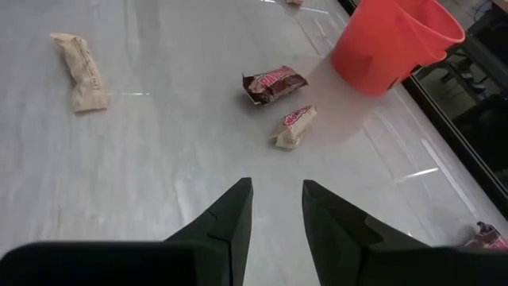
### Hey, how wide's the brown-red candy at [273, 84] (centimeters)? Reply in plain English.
Roughly 3.2 cm.

